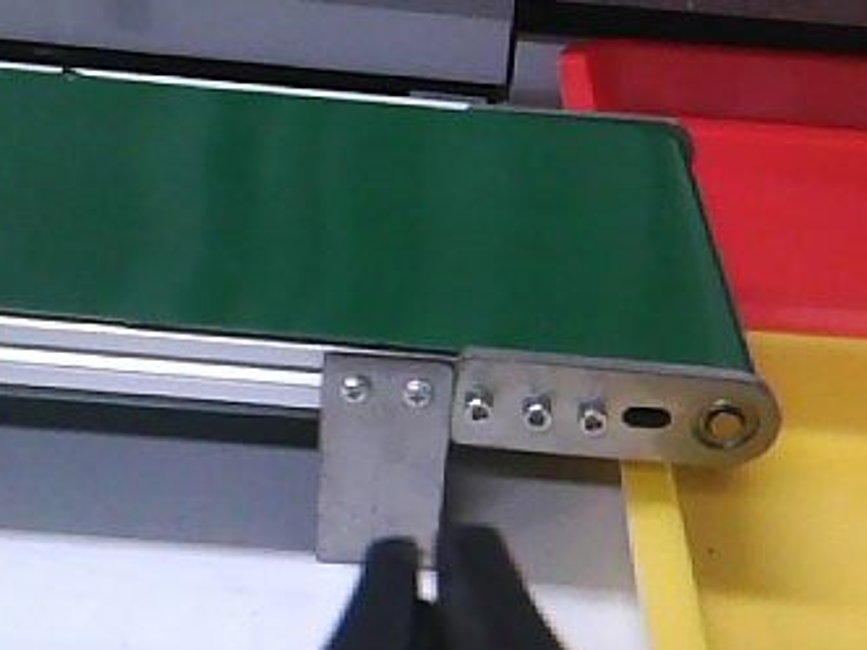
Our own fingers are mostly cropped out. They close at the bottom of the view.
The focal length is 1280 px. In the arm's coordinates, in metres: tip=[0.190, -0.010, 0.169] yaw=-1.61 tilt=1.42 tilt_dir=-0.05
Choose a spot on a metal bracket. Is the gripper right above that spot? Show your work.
Metal bracket: at (387, 405)
Going straight down, the gripper lands: below the picture
Offset right in the picture ≈ -0.007 m
Offset up in the picture ≈ 0.181 m
Picture right, in the arm's axes = (cos(yaw), sin(yaw)) = (cos(-1.61), sin(-1.61)) = (-0.039, -0.999)
Picture up, in the arm's axes = (-sin(yaw), cos(yaw)) = (0.999, -0.039)
Move = offset right * picture right + offset up * picture up = -0.007 * (-0.039, -0.999) + 0.181 * (0.999, -0.039) = (0.181, 0.000) m
Target = tip + move = (0.190, -0.010) + (0.181, 0.000) = (0.371, -0.010) m
Length of the move = sqrt(0.181^2 + 0.000^2) = 0.181 m
Lined up (within 0.02 m)? 0.181 >= 0.02, so no
